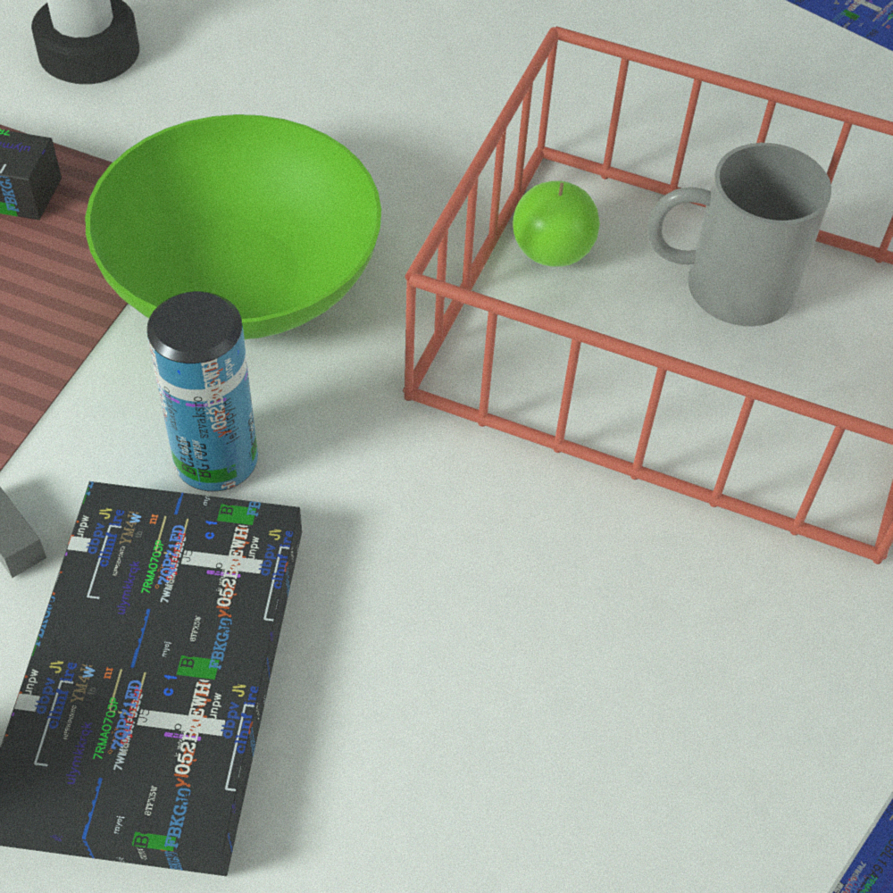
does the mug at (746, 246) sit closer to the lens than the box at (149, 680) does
No
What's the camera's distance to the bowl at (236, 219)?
100.7 centimetres or so.
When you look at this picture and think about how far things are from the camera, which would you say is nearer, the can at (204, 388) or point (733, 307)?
I'd say the can at (204, 388).
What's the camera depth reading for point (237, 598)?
79.9 centimetres or so.
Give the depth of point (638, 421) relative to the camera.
Estimated at 92.3 centimetres.
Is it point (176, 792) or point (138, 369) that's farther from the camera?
Point (138, 369) is further away.
